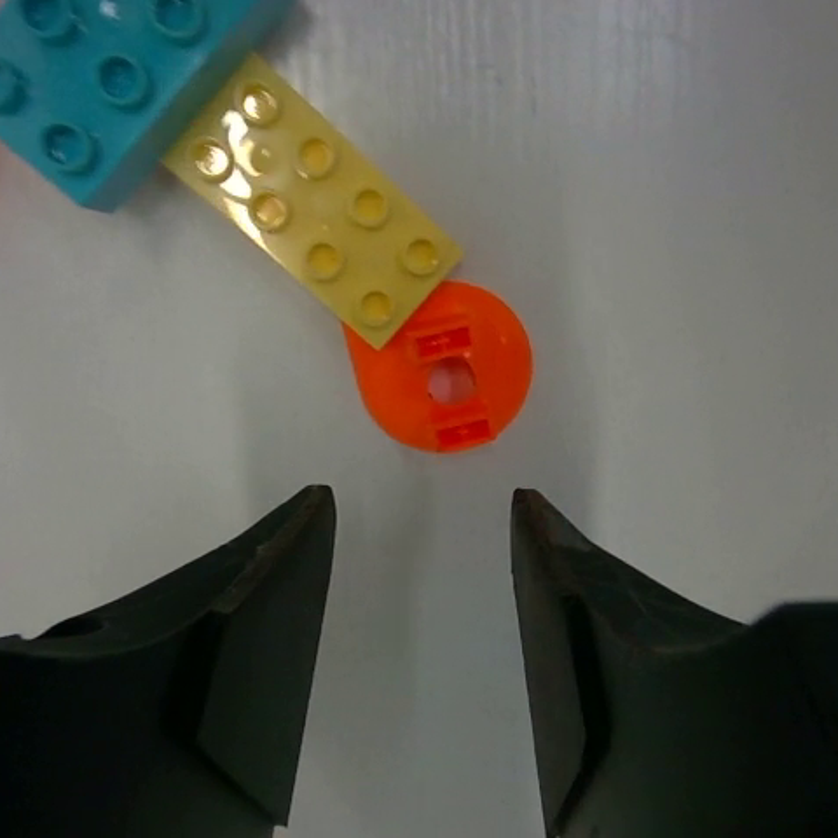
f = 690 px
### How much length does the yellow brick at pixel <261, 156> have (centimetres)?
6.2 centimetres.

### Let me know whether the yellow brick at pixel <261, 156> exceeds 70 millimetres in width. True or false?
False.

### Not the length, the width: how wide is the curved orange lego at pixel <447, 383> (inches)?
1.8 inches.

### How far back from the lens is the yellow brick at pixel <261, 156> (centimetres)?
14.9 centimetres.

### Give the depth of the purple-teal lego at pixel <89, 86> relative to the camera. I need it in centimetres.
12.5 centimetres.

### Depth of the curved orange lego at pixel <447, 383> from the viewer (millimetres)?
177 millimetres.

